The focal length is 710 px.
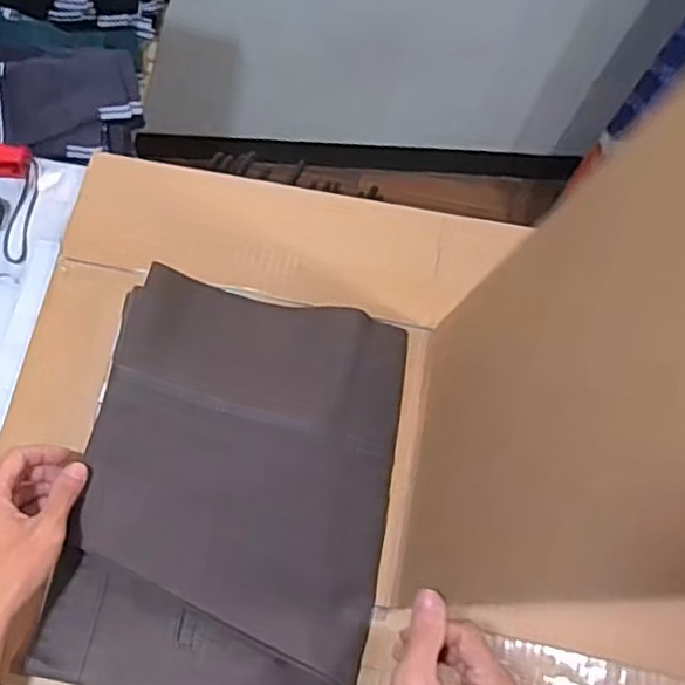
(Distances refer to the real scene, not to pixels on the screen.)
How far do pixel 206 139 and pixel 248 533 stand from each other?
1442 millimetres

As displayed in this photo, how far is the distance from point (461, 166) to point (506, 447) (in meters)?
1.431

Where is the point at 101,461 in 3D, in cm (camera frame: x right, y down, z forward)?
(-19.7, 9.8, 54.3)

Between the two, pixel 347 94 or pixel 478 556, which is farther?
pixel 347 94

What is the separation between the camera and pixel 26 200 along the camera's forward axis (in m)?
0.684

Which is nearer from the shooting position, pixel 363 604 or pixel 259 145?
pixel 363 604

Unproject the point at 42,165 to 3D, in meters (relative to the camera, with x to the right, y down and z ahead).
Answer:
(-0.310, -0.181, 0.707)

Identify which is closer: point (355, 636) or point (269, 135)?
point (355, 636)

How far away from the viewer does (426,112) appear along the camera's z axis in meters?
1.764

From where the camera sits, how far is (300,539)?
0.552m

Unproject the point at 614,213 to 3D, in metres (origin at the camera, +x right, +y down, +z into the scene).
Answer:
(0.146, -0.068, 0.438)

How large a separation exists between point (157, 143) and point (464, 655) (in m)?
1.600

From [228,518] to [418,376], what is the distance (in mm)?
222

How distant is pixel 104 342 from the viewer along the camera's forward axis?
2.120 ft

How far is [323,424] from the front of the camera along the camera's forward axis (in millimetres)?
579

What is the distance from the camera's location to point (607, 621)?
58.8 centimetres

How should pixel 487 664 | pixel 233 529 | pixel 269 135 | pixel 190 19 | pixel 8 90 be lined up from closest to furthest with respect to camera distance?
pixel 487 664 < pixel 233 529 < pixel 8 90 < pixel 190 19 < pixel 269 135

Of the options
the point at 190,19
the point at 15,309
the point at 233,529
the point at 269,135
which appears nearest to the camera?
the point at 233,529

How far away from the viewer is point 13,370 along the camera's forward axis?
61.6cm

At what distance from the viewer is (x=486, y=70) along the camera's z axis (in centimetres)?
170.0

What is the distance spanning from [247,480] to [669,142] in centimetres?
35.1

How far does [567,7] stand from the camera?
1634mm

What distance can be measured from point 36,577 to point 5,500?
2.50 inches
